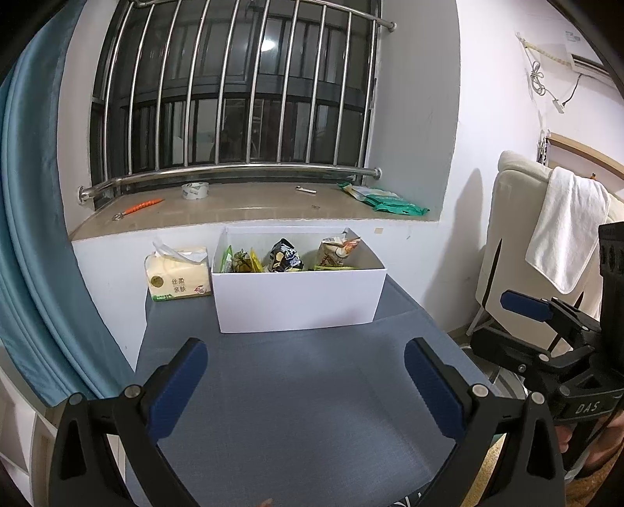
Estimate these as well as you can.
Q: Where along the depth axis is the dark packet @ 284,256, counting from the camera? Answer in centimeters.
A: 47.3
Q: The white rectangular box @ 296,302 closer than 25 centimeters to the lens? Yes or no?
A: No.
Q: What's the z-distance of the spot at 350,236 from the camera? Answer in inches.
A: 21.4
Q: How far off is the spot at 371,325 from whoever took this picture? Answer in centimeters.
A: 44.2
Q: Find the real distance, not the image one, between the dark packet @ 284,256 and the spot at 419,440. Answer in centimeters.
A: 40.1
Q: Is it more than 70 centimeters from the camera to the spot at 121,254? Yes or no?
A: No.
